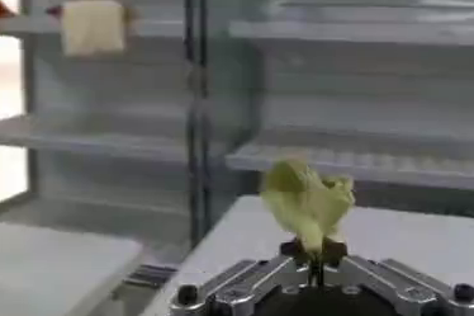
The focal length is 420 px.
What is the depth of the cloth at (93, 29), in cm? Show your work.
Physical size: about 14.8 cm
Endpoints: (93, 0), (93, 53)
Size in pixels = 53 - 0 = 53 px
Depth = focal length * physical size / size in pixels = 420 * 14.8 / 53 = 117.3 cm
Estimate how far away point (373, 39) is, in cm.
104.6
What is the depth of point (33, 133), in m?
1.36
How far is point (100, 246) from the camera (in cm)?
53.5
